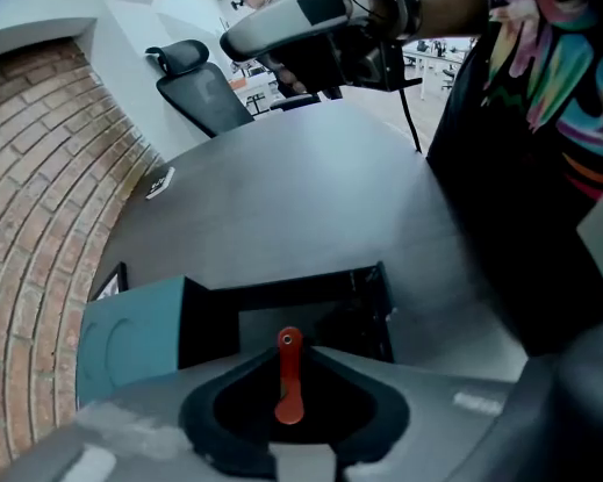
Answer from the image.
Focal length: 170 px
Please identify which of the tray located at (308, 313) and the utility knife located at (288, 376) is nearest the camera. utility knife
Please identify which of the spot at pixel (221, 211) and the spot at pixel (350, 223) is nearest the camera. spot at pixel (350, 223)
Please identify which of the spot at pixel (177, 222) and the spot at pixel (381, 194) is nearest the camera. spot at pixel (381, 194)
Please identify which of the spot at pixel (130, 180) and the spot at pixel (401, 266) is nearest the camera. spot at pixel (401, 266)
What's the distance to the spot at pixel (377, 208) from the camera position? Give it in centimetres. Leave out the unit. 23.0
